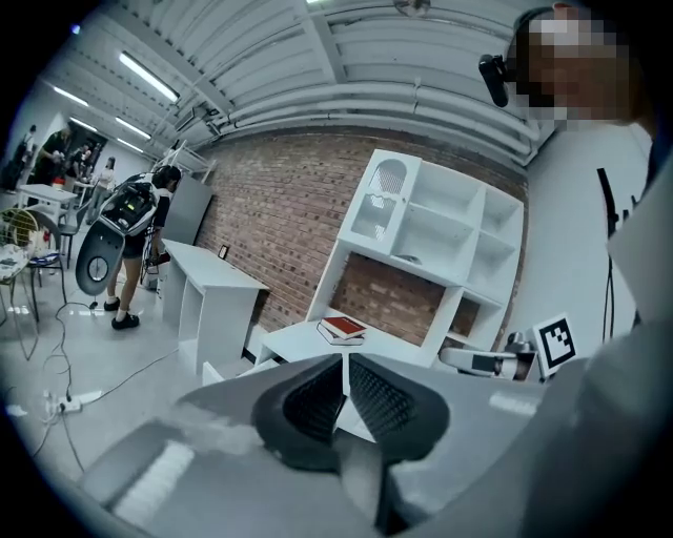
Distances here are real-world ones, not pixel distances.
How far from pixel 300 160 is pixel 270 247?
94.6 cm

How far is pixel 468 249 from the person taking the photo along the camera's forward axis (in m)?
0.704

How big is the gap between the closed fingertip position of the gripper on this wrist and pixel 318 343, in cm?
65.7

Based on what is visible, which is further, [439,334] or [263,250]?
[263,250]

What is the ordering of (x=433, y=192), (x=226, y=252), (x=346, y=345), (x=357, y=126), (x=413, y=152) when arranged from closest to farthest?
(x=346, y=345) → (x=433, y=192) → (x=413, y=152) → (x=357, y=126) → (x=226, y=252)

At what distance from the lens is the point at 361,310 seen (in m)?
1.095

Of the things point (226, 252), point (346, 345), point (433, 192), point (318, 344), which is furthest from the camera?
point (226, 252)

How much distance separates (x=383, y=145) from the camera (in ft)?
3.870

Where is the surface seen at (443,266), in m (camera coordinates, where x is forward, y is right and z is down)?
(0.910, 0.652, -0.036)

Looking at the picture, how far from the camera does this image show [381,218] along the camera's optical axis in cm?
81.5

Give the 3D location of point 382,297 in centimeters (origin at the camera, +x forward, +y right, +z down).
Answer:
(106.5, 28.5, 17.9)

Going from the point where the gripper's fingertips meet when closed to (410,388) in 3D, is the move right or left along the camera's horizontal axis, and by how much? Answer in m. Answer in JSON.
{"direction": "right", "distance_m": 0.023}

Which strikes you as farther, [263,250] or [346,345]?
[263,250]

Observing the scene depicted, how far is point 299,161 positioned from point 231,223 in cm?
101.0

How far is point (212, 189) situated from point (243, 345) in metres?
2.183

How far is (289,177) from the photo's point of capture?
140.0 centimetres

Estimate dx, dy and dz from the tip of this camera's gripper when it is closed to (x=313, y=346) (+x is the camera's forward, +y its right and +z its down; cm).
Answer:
(54.2, -12.6, 27.3)

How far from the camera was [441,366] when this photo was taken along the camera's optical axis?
720mm

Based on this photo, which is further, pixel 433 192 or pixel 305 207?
pixel 305 207

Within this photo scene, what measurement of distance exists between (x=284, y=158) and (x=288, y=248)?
1.068m

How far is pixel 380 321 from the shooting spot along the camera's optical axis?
1052 mm

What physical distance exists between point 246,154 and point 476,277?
280.4cm

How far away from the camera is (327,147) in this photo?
4.360ft

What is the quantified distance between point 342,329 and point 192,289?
1051 millimetres

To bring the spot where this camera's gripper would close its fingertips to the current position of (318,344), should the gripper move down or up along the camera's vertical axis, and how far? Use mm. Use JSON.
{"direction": "down", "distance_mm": 278}

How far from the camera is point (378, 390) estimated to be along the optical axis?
7.4 cm

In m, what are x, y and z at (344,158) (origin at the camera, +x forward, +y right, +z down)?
(1.264, 0.032, -1.041)
